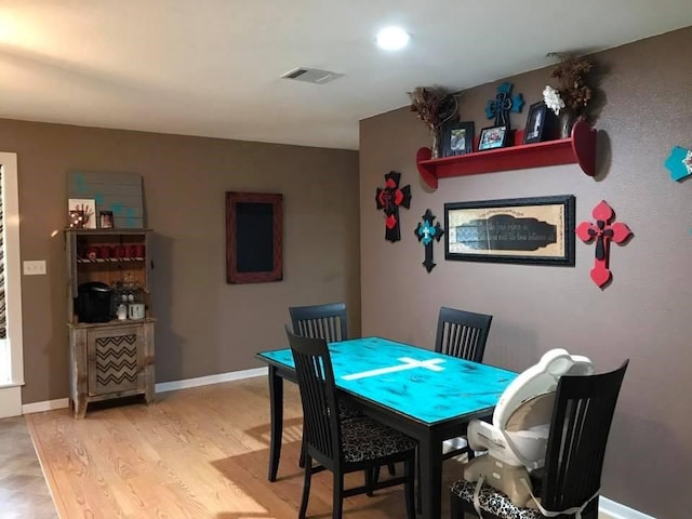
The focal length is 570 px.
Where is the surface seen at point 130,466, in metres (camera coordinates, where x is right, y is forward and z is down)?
(-1.31, 3.49, 1.26)

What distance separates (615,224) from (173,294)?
375cm

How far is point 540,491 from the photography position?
2062 mm

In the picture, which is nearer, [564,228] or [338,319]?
[564,228]

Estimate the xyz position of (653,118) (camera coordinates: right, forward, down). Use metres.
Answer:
(1.43, 2.66, -0.65)

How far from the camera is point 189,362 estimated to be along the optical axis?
5.27 m

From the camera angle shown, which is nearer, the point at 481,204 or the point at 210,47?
the point at 210,47

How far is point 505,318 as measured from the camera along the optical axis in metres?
3.40

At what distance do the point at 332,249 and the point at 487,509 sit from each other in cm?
416

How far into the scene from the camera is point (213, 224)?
17.5 feet

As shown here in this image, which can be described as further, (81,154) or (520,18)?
(81,154)

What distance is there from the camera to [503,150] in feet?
10.5

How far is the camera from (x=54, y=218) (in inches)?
181

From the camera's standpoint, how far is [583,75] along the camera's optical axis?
2.85 m

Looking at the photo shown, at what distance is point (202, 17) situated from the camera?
2.35 meters

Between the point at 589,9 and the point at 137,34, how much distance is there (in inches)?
75.3

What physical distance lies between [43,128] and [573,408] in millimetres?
4370

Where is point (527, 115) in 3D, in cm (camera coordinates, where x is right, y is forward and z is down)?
(101, 319, -80)

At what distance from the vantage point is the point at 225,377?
215 inches

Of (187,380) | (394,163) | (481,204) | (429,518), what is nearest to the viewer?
(429,518)

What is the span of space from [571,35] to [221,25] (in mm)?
1570

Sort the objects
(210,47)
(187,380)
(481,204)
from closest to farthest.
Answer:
(210,47), (481,204), (187,380)

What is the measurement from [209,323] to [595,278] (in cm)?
357
